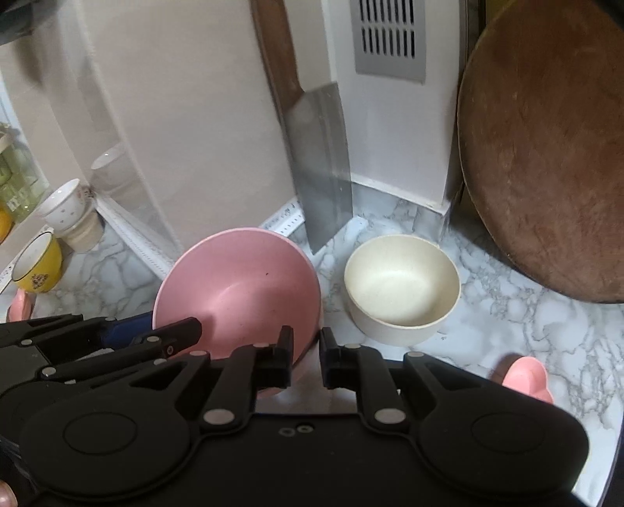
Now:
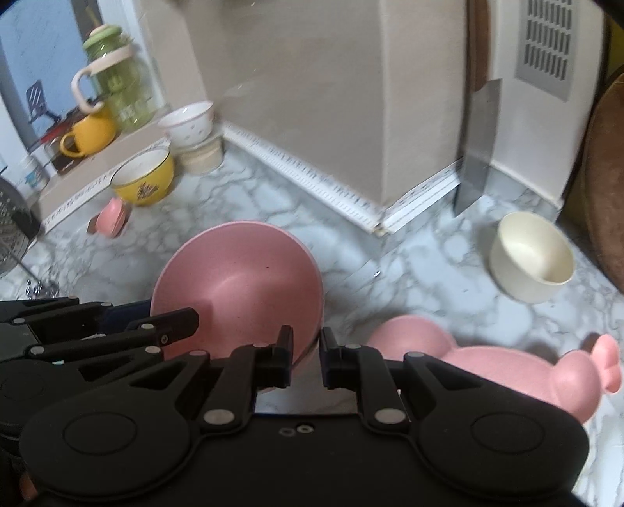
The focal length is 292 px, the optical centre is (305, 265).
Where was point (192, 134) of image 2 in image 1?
[65, 217]
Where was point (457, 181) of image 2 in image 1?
[303, 217]
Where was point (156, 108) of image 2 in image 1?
[43, 189]
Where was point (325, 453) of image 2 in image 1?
on the gripper
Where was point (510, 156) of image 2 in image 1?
[372, 167]
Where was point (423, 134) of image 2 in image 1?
[222, 188]
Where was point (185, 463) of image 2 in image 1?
on the gripper
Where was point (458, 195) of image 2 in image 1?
[308, 232]
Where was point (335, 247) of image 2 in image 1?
hidden
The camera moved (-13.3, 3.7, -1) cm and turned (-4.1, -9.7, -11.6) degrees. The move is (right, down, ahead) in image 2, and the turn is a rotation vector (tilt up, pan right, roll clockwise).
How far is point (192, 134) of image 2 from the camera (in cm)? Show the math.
In image 1: (65, 217)
Lens distortion: too large to triangulate
Depth by eye ≈ 45.3 cm
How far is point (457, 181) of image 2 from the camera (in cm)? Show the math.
In image 1: (303, 217)
Lens distortion: too large to triangulate
Depth by eye ≈ 33.4 cm
